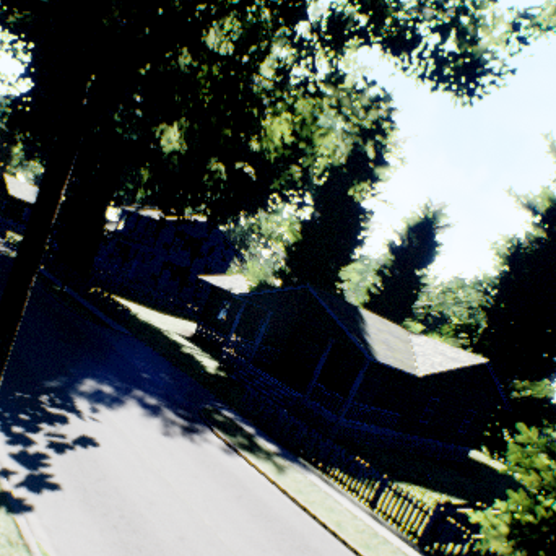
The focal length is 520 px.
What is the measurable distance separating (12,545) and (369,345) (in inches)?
842

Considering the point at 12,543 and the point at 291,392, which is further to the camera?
the point at 291,392

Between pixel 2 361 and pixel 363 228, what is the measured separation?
116 feet

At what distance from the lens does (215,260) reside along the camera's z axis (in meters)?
59.7

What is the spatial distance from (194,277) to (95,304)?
2390cm

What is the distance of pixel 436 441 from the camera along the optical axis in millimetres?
32637

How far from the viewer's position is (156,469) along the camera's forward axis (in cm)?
1292

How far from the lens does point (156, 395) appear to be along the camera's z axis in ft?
64.4

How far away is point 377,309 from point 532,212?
12922mm

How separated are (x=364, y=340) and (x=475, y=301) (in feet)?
58.6

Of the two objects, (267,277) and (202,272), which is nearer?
(267,277)

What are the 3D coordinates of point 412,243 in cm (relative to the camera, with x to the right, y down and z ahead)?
(1099, -265, 4714)

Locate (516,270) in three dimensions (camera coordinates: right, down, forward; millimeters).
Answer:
(16286, -195, 39824)

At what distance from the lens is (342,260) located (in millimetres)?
40944

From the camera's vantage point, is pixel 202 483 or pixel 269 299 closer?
pixel 202 483

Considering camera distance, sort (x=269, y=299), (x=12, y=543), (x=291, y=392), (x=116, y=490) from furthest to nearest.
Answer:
1. (x=269, y=299)
2. (x=291, y=392)
3. (x=116, y=490)
4. (x=12, y=543)

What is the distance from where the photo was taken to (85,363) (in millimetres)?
19739

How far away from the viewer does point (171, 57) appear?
714cm

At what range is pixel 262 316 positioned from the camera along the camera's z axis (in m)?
38.9

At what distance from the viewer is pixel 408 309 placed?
149ft

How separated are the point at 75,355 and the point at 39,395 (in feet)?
20.2

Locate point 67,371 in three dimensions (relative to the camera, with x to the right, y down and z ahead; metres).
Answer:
(-7.62, 3.36, 17.70)

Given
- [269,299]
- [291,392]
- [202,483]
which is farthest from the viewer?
[269,299]
